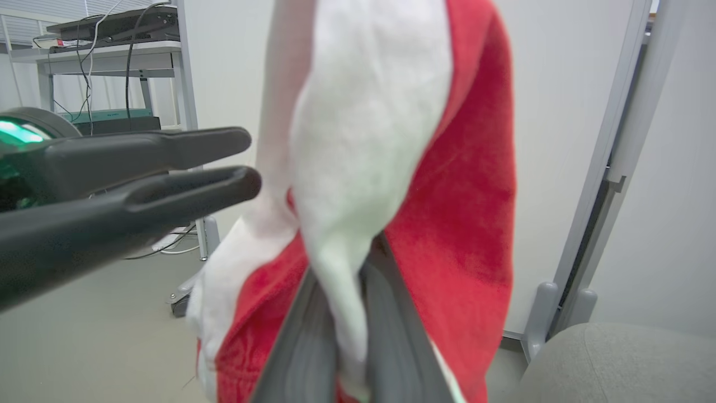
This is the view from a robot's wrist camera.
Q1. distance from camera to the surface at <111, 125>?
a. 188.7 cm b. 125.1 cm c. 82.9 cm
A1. b

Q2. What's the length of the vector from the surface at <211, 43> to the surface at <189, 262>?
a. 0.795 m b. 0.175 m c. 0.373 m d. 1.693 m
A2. a

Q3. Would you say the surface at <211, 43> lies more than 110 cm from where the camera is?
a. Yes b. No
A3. b

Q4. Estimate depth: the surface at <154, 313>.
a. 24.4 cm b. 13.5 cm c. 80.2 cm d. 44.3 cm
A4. c

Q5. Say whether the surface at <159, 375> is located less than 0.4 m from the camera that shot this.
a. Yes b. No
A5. b

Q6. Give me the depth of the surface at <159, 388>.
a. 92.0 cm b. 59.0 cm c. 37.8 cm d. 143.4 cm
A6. b

